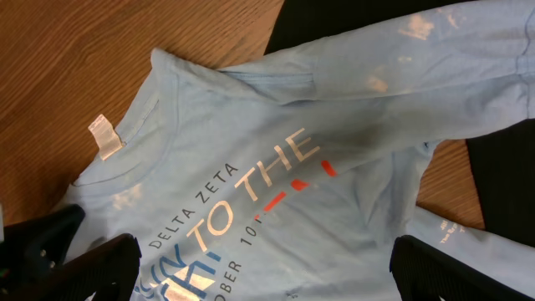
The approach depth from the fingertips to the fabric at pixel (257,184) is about 17.3 cm.
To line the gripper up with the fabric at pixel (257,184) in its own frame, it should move 1.0 cm left and 8.1 cm down.
